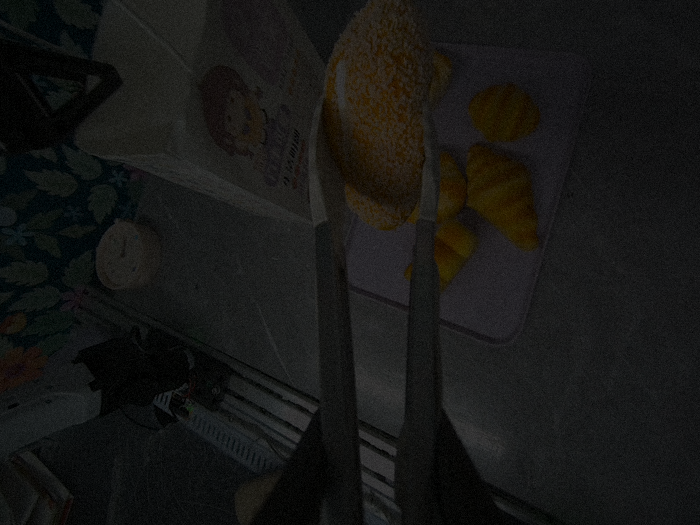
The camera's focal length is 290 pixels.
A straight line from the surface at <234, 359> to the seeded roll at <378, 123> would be 50.1 cm long.
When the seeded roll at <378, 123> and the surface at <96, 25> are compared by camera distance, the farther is the surface at <96, 25>.
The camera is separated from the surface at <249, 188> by 33.3 cm.
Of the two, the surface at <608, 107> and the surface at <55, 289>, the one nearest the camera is the surface at <608, 107>.
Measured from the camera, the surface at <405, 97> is 13.2 cm away.
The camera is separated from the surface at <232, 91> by 28.8 cm.
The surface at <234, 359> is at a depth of 53.6 cm.
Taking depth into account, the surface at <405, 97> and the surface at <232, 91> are 22.3 cm apart.
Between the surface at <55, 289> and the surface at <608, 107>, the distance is 100.1 cm.
